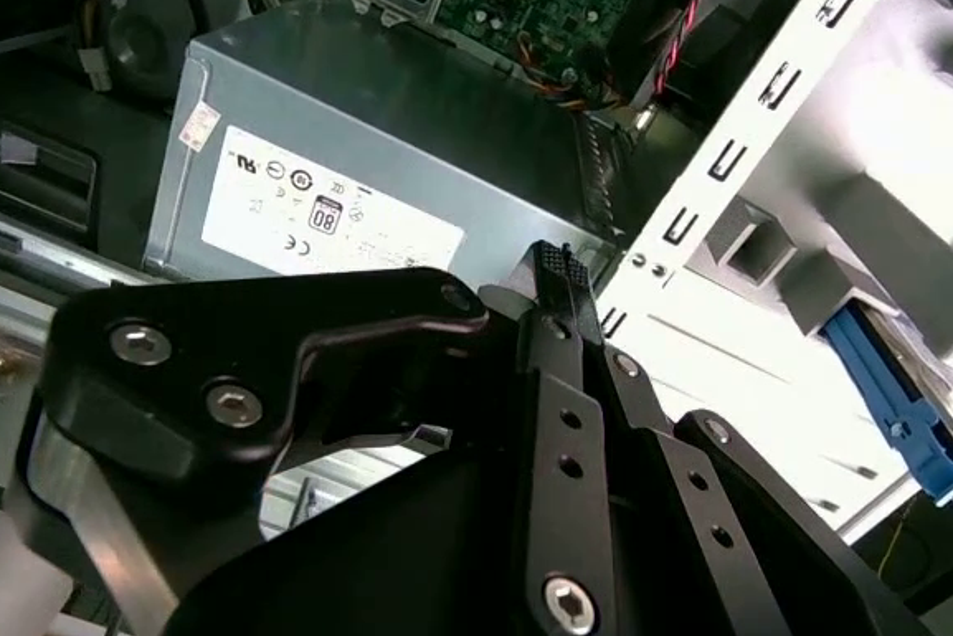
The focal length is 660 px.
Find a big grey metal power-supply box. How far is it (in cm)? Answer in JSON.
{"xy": [339, 142], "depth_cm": 19.6}
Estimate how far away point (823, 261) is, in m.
0.37
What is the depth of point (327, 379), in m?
0.10
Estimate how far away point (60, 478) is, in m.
0.07
